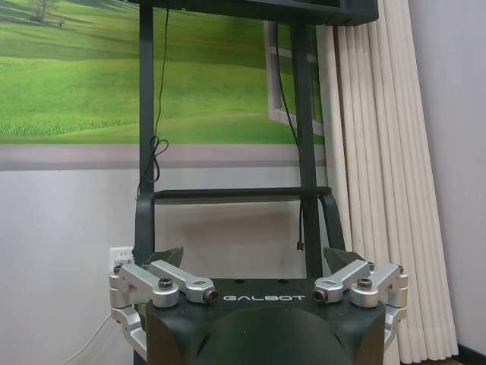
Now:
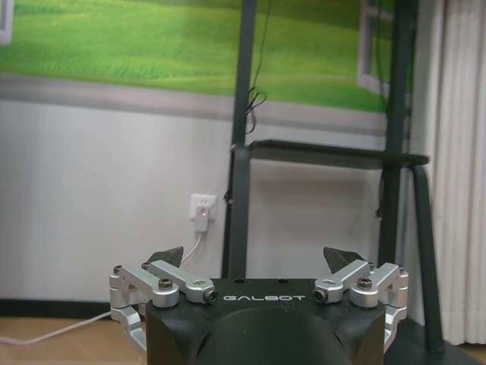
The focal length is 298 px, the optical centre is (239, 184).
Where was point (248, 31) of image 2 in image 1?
[146, 81]
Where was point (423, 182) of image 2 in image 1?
[333, 211]
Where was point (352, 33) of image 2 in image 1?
[259, 71]
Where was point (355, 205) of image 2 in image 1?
[282, 237]
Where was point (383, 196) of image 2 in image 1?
[304, 226]
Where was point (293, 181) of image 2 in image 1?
[216, 221]
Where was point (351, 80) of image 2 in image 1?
[264, 115]
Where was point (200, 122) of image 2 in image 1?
[112, 173]
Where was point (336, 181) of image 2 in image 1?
[259, 215]
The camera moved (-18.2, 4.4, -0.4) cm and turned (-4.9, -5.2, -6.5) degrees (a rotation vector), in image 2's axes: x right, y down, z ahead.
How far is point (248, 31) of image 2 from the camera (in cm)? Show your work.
Same point in image 1: (146, 81)
Lens distortion: small
Without the rotation = (146, 81) rotated by (4.9, 5.2, 6.5) degrees = (186, 46)
Disparity in x = 186 - 248 = -62 px
Pixels from centre = 186 - 239 = -53 px
Depth = (focal length * move right - pixels from centre * move ahead) / disparity = (298 * (-18.2) - (-53) * (-0.4)) / (-62) = (-5423.6 - 21.2) / (-62) = -5444.8 / (-62) = 87.8 cm
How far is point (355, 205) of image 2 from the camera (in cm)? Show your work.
Same point in image 1: (282, 237)
Lens distortion: small
Without the rotation = (282, 237) rotated by (4.9, 5.2, 6.5) degrees = (304, 218)
Disparity in x = 304 - 355 = -51 px
Pixels from centre = 304 - 239 = 65 px
Depth = (focal length * move right - pixels from centre * move ahead) / disparity = (298 * (-18.2) - 65 * (-0.4)) / (-51) = (-5423.6 - (-26)) / (-51) = -5397.6 / (-51) = 105.8 cm
